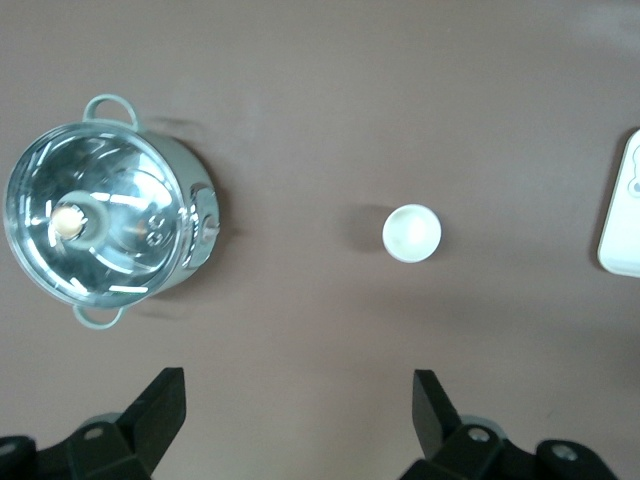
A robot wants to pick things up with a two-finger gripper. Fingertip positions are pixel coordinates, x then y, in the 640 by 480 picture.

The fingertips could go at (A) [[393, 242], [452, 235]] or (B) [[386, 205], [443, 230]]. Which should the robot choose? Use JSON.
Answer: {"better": "B", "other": "finger_hits_object"}

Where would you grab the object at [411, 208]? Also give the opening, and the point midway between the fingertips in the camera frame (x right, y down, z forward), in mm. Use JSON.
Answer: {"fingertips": [[390, 257], [425, 204]], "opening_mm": 90, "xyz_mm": [121, -19, 556]}

